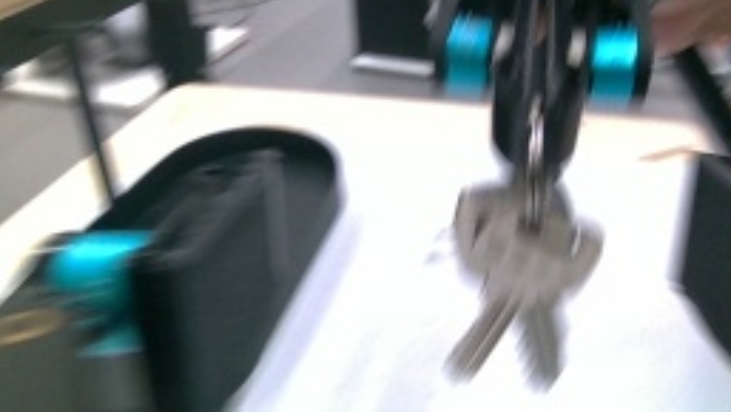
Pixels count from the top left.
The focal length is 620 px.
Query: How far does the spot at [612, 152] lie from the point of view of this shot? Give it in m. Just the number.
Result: 0.57
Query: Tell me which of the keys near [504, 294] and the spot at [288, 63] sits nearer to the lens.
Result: keys near [504, 294]
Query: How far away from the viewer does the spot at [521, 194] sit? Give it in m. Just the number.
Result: 0.10
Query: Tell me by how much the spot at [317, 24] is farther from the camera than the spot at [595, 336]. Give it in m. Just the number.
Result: 2.41
